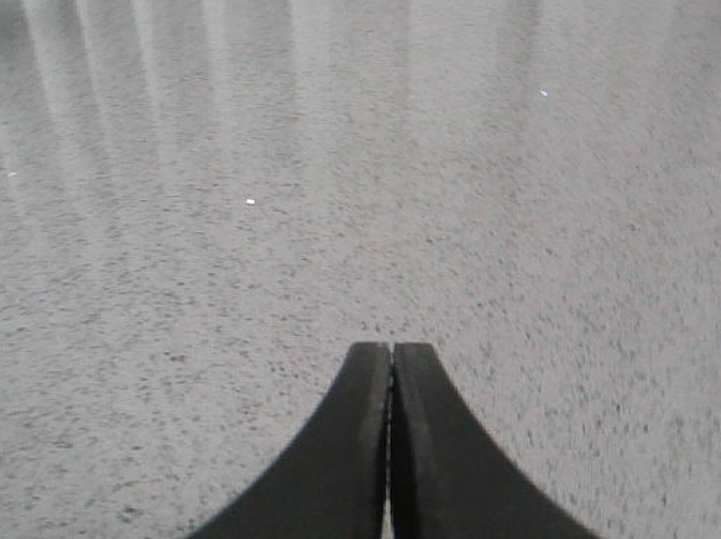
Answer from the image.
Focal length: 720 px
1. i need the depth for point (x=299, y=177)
Roughly 418 millimetres
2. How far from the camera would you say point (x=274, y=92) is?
Roughly 507 millimetres
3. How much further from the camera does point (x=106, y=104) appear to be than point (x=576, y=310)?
Roughly 177 millimetres
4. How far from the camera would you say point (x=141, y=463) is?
Roughly 267 millimetres
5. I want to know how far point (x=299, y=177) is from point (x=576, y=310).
Roughly 179 millimetres
